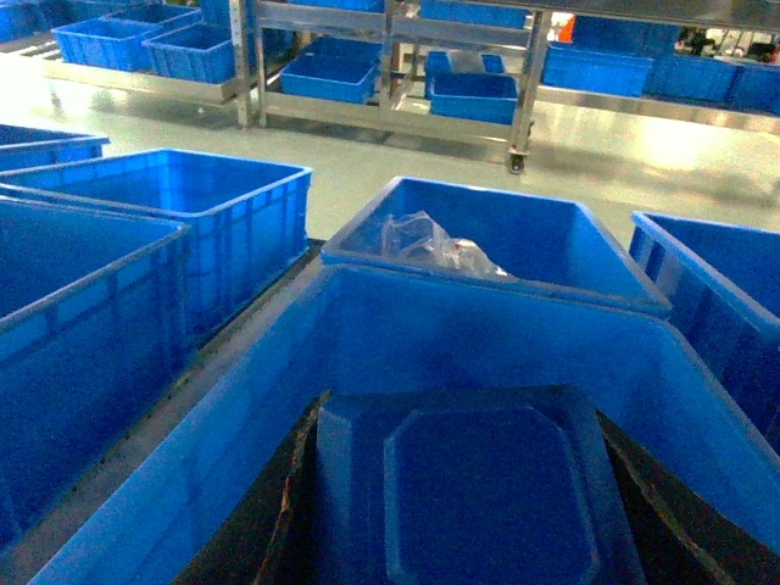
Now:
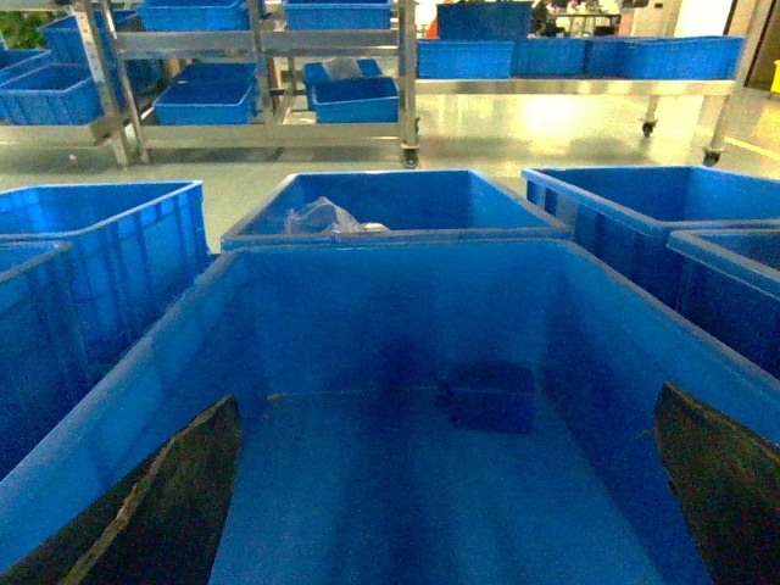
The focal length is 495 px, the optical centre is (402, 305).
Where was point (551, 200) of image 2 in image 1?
[657, 256]
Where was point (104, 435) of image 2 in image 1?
[197, 457]
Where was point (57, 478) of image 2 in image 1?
[157, 497]
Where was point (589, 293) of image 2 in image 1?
[677, 388]
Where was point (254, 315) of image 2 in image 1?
[338, 327]
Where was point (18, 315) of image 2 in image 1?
[139, 290]
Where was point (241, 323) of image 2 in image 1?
[326, 337]
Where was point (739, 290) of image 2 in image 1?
out of view
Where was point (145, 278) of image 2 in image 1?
[246, 259]
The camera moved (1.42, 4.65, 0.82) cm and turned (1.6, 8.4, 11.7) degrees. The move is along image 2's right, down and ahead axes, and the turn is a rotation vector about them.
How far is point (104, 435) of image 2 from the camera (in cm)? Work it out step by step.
Same point in image 1: (197, 457)
Lens distortion: small
Without the rotation = (197, 457) rotated by (-1.6, -8.4, -11.7) degrees = (144, 533)
Shift in y = 533 − 435 = 98 px
Pixels from centre = 533 − 305 = 228 px
Depth = (focal length × move down − pixels from centre × move ahead) ÷ shift = (495 × 4.65 − 228 × 0.82) ÷ 98 = (2301.75 − 186.96) ÷ 98 = 2114.79 ÷ 98 = 21.6 cm
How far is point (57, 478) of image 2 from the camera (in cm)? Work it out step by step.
Same point in image 1: (157, 497)
Lens distortion: small
Without the rotation = (157, 497) rotated by (-1.6, -8.4, -11.7) degrees = (107, 588)
Shift in y = 588 − 478 = 110 px
Pixels from centre = 588 − 305 = 283 px
Depth = (focal length × move down − pixels from centre × move ahead) ÷ shift = (495 × 4.65 − 283 × 0.82) ÷ 110 = (2301.75 − 232.06) ÷ 110 = 2069.69 ÷ 110 = 18.8 cm
